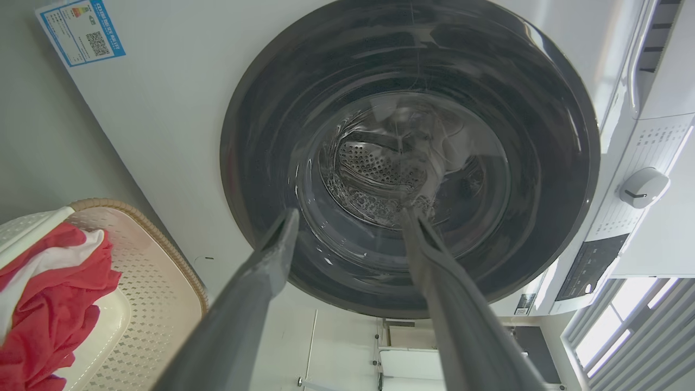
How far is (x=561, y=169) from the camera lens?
294 mm

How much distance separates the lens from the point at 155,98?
363 millimetres

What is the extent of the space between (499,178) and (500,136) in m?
0.061

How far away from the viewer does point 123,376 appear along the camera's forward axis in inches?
15.60

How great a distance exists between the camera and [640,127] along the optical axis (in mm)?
296

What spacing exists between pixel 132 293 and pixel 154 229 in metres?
0.179

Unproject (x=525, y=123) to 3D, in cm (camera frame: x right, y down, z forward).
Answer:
(19.2, -9.3, 28.5)

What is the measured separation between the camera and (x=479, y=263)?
407 millimetres

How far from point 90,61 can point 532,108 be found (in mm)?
566

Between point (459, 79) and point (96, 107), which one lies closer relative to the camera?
point (459, 79)

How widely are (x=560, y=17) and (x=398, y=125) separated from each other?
0.631 feet

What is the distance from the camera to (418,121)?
1.148 feet

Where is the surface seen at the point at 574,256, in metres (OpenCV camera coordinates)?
(0.350, 0.073, 0.405)

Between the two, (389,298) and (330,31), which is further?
(389,298)

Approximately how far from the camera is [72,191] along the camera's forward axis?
375mm

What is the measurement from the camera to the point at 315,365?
1419 millimetres

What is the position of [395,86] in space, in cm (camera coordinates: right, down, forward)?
(5.2, -14.0, 30.0)

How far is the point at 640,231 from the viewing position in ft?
1.268

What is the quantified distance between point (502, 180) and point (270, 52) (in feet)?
1.049

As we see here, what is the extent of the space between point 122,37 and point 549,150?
1.759ft
